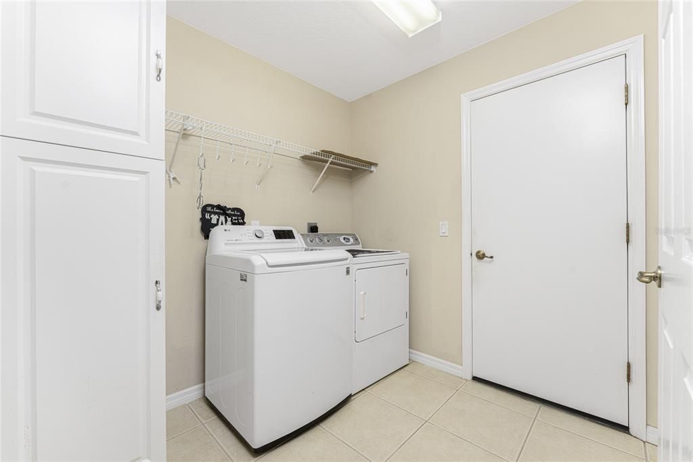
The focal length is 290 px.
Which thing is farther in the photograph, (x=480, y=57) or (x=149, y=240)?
(x=480, y=57)

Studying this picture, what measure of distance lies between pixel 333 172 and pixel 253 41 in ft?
3.99

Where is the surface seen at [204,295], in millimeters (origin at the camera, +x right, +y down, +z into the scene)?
(-960, 433, 1981)

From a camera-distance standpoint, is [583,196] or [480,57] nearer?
[583,196]

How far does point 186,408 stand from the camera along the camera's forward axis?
5.98 ft

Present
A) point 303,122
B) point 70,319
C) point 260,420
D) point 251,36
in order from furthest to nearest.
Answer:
point 303,122 → point 251,36 → point 260,420 → point 70,319

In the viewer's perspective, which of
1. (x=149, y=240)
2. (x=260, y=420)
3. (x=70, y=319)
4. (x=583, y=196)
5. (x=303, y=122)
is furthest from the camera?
(x=303, y=122)

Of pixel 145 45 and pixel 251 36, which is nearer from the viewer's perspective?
pixel 145 45

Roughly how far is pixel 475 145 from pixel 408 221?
2.59ft

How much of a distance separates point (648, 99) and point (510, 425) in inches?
75.1

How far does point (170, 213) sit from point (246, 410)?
1.24 metres

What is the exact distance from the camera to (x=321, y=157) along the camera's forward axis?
250cm

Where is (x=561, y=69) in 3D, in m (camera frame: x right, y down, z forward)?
(1.32, -0.99, 1.80)

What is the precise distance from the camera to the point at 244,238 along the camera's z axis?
1983 millimetres

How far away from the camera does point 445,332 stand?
2.31 metres

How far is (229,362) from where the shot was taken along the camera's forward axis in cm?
163

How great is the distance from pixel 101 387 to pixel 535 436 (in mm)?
2025

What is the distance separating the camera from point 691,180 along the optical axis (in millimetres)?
588

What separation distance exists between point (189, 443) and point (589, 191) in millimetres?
2599

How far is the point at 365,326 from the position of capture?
6.70ft

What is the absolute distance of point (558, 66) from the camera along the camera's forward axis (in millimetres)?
1808

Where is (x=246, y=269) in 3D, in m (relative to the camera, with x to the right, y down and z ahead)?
(-0.51, 0.19, 1.48)

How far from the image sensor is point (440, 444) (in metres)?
1.51
